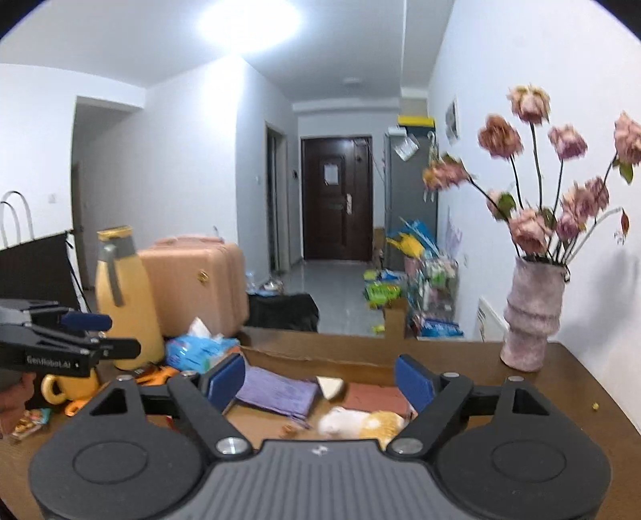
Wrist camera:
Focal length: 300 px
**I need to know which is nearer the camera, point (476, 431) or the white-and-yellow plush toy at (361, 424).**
point (476, 431)

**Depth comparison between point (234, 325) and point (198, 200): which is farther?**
point (198, 200)

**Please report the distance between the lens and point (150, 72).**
7.2 ft

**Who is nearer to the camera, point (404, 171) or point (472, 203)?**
point (472, 203)

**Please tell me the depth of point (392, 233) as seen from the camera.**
9.8 ft

